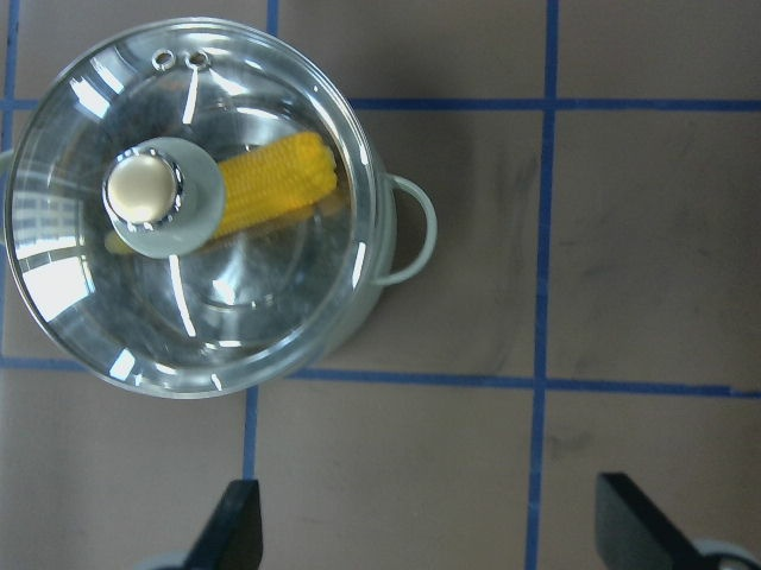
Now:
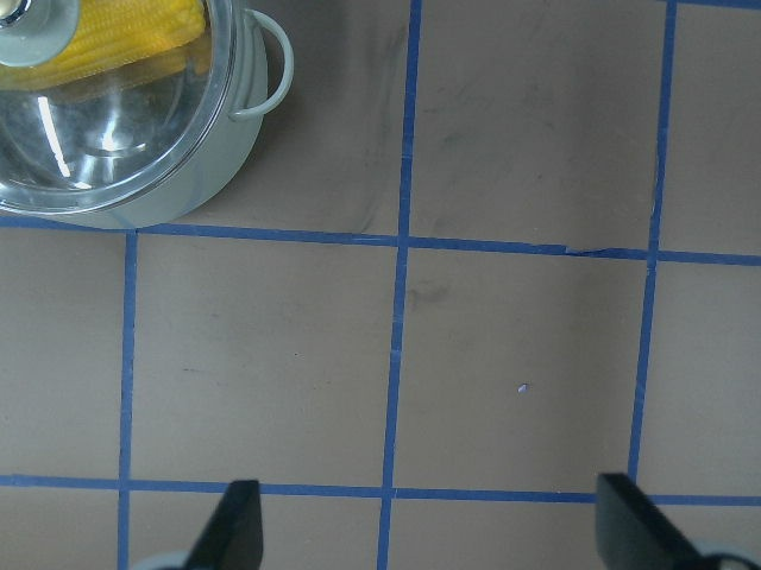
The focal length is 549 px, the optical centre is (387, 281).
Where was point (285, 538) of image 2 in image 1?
out of view
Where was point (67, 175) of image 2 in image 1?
[192, 334]
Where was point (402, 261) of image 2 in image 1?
[539, 405]
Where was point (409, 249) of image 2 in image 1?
[547, 392]
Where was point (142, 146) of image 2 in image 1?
[269, 299]
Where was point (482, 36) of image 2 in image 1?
[622, 159]
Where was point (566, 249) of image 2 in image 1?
[731, 391]
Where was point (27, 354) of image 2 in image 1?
[149, 501]
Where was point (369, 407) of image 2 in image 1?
[504, 569]
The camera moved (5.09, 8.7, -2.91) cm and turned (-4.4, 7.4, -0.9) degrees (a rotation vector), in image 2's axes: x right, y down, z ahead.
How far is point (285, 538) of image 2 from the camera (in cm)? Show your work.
Same point in image 1: out of view, so can't triangulate
Depth by eye ~ 51.7 cm
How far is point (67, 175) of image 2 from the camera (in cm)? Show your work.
Same point in image 1: (192, 334)
Lens distortion: small
Without the rotation = (192, 334) rotated by (4.4, -7.4, 0.9) degrees = (108, 290)
Shift in y = 290 - 175 = 115 px
Pixels from centre = 290 - 281 = 9 px
Depth = (focal length * move down - pixels from centre * move ahead) / shift = (549 * 8.7 - 9 * (-2.91)) / 115 = (4776.3 - (-26.19)) / 115 = 4802.49 / 115 = 41.8 cm
